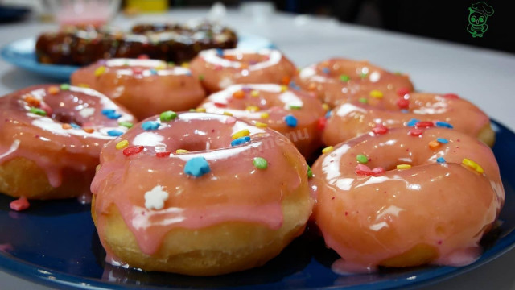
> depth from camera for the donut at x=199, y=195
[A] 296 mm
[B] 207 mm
[A]
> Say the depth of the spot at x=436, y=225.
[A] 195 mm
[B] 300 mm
[B]
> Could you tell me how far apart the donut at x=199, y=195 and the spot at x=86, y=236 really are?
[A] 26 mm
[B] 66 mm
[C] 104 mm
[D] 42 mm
[B]
